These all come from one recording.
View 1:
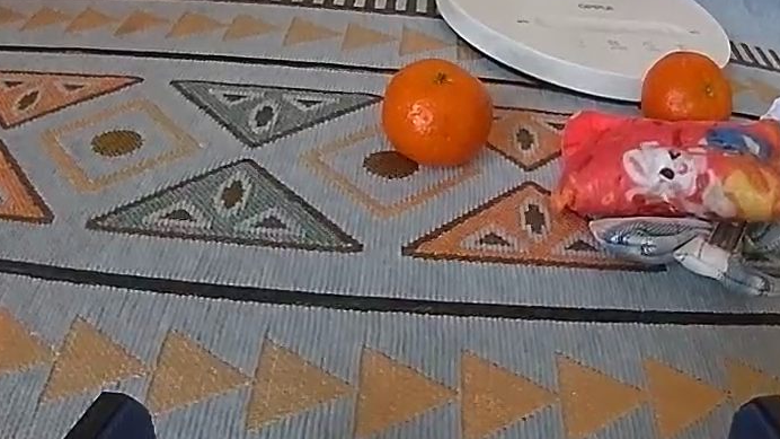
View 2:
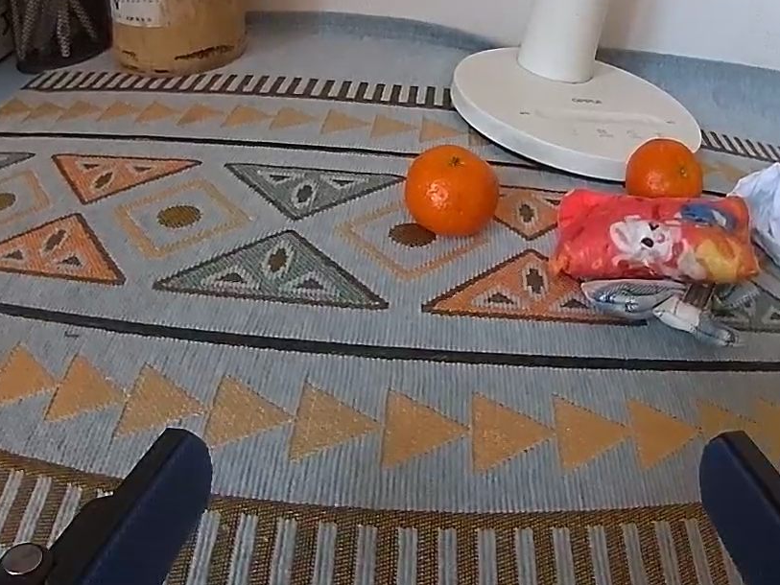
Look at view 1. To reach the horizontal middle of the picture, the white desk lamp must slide left.
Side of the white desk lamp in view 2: right.
